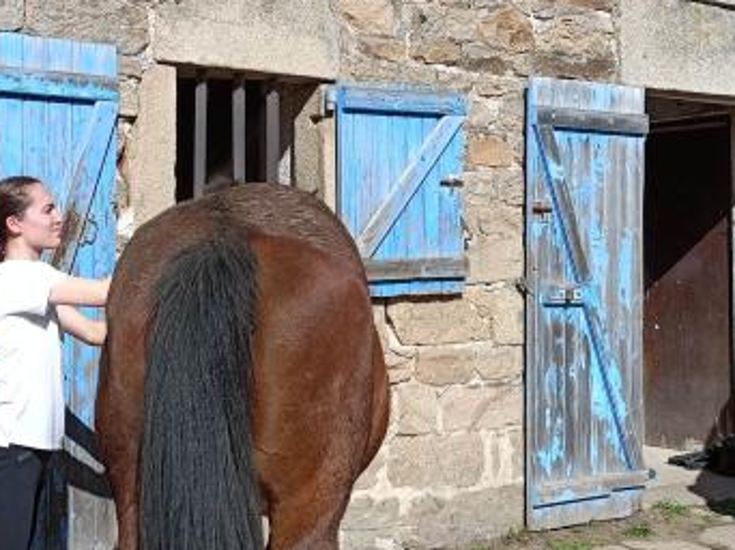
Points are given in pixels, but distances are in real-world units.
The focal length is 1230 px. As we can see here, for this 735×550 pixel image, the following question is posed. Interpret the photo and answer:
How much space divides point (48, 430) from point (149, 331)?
2.53 feet

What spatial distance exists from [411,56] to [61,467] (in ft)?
8.03

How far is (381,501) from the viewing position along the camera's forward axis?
559 centimetres

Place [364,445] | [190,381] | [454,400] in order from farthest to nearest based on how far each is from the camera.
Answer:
[454,400] → [364,445] → [190,381]

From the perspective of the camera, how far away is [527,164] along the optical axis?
6052 millimetres

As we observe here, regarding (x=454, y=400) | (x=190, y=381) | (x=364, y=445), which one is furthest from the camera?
(x=454, y=400)

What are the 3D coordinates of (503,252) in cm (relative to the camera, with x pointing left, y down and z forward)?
(-66, -11, 603)

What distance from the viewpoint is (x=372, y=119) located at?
550 centimetres

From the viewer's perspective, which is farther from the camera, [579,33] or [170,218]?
[579,33]

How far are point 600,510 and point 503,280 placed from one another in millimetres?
1304

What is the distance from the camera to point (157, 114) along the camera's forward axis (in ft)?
16.2

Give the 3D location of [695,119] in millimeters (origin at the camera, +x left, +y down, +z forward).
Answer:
(-2200, -1048, 8363)

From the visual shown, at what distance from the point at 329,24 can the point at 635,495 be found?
115 inches

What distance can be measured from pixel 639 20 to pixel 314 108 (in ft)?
6.89

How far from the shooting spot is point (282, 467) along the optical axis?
9.44 ft

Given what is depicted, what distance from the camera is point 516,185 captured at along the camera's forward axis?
609 centimetres

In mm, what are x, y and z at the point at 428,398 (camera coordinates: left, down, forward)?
(-285, 577, 5770)

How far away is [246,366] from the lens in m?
2.75

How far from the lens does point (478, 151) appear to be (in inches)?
234

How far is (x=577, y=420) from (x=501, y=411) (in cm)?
46

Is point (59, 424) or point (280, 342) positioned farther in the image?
point (59, 424)

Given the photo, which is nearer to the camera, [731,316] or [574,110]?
[574,110]

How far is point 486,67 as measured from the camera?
19.5ft
